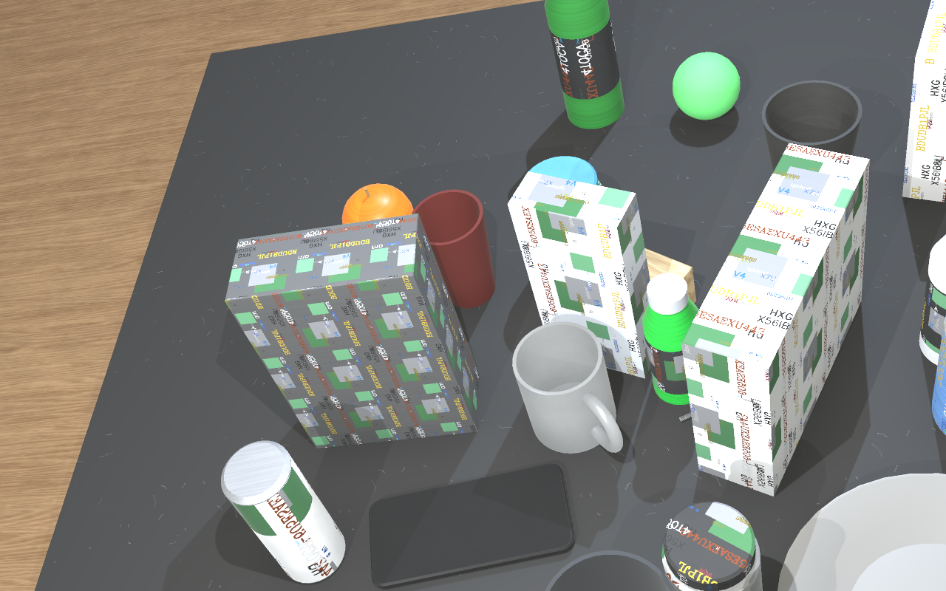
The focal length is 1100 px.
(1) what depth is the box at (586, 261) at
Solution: approximately 831 millimeters
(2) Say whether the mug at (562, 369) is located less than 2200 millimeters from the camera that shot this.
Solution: yes
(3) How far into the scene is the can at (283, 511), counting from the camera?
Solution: approximately 788 millimeters
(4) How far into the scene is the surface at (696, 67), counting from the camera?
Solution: approximately 1060 millimeters
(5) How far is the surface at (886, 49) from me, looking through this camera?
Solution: approximately 1110 millimeters
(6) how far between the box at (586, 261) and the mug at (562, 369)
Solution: approximately 123 millimeters
